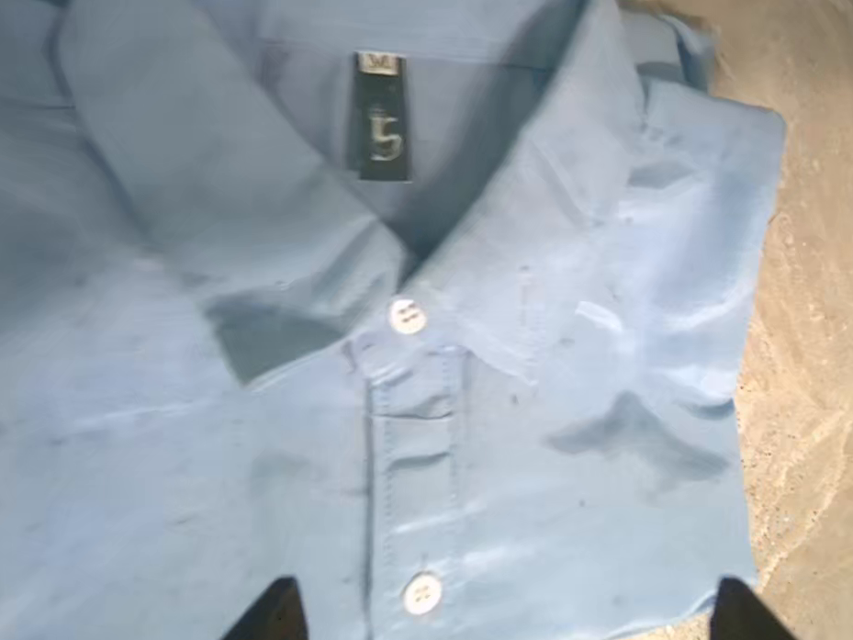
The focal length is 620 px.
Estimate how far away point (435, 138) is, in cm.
19.3
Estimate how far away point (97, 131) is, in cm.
16.6
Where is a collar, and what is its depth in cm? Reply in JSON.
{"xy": [292, 263], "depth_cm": 17.4}
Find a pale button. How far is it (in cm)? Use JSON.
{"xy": [420, 596], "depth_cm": 18.7}
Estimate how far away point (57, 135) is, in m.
0.165
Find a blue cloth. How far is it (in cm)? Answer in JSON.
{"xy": [213, 435], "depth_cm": 18.0}
